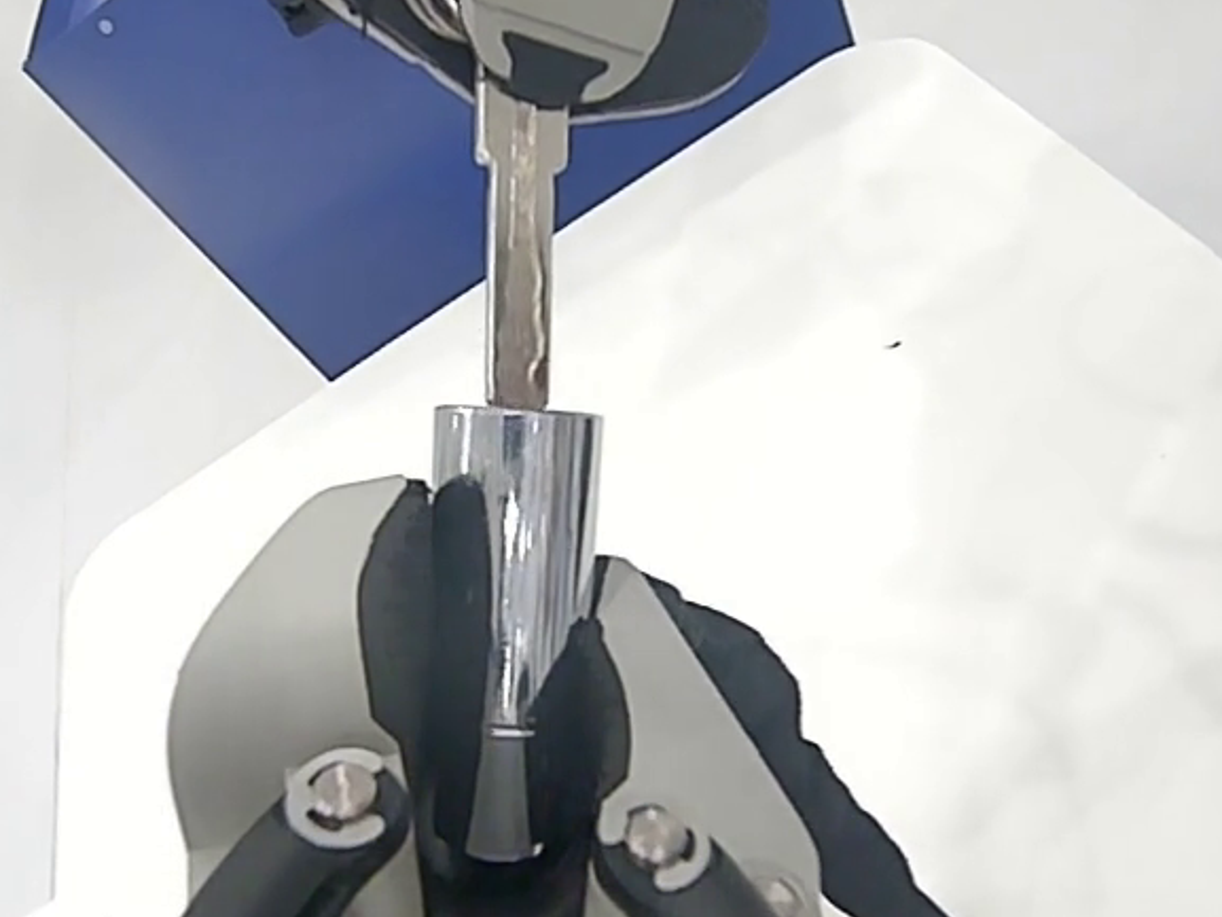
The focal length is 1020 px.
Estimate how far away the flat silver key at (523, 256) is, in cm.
10.8
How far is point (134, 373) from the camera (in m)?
2.04
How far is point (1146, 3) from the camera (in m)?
1.24
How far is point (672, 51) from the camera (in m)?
0.11
